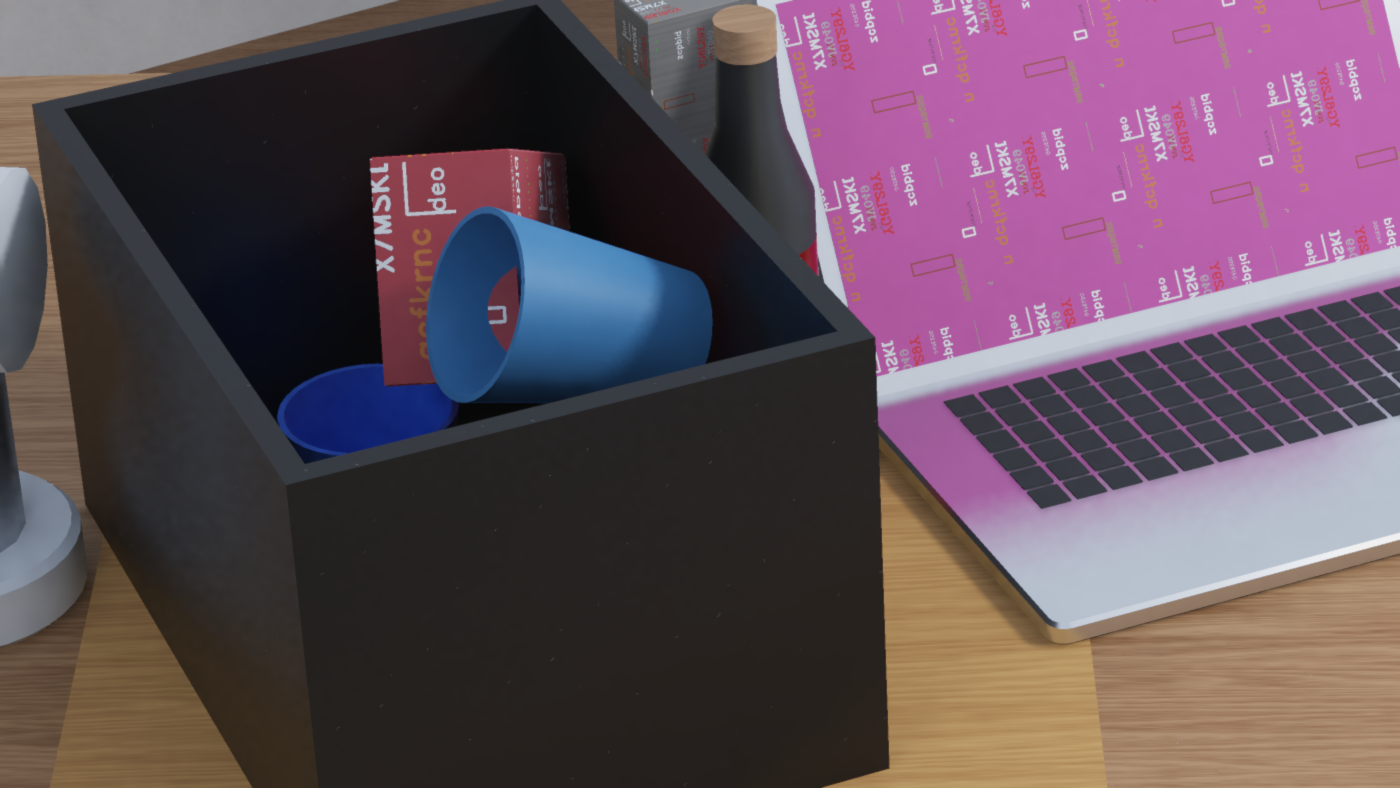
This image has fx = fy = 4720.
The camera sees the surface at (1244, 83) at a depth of 8 feet.
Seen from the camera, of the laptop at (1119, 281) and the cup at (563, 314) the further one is the laptop.
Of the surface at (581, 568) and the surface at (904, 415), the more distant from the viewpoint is the surface at (904, 415).
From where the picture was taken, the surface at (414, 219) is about 7 feet away.
